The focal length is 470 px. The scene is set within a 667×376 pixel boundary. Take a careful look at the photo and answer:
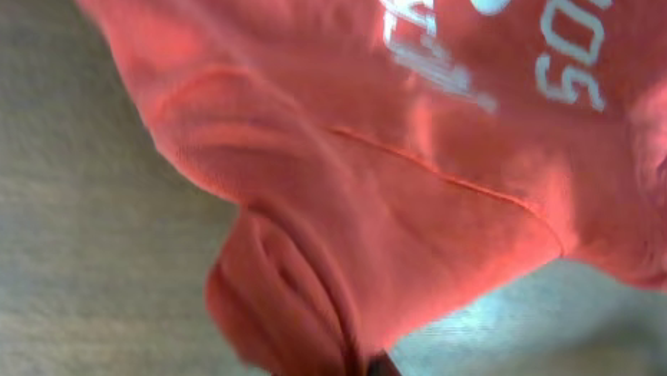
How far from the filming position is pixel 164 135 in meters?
0.188

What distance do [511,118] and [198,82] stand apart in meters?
0.169

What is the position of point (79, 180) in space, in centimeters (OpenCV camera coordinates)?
(-10.8, -0.3, 19.9)

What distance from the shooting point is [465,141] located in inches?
9.67

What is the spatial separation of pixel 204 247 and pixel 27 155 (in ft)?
0.268

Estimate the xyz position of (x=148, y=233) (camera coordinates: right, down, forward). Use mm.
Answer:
(-84, 21, 211)

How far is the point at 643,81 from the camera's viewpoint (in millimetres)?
298

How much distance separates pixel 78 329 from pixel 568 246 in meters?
0.268

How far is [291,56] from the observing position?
0.210 metres

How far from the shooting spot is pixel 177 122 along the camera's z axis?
0.614 feet

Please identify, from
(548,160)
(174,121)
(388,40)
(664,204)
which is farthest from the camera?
(664,204)

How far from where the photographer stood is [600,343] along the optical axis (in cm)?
33.6

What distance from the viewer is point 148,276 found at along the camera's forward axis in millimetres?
214

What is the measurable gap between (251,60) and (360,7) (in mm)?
61

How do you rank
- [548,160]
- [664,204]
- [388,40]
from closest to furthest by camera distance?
[388,40], [548,160], [664,204]

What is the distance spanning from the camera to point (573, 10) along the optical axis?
0.899ft

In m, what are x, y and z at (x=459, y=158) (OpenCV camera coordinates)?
(0.066, -0.015, 0.244)

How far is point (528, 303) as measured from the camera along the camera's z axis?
30.3cm

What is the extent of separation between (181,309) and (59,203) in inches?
2.81

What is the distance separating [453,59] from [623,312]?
0.788ft

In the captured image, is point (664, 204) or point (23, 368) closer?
point (23, 368)

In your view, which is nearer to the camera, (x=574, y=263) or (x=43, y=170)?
(x=43, y=170)

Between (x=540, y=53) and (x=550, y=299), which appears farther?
(x=550, y=299)
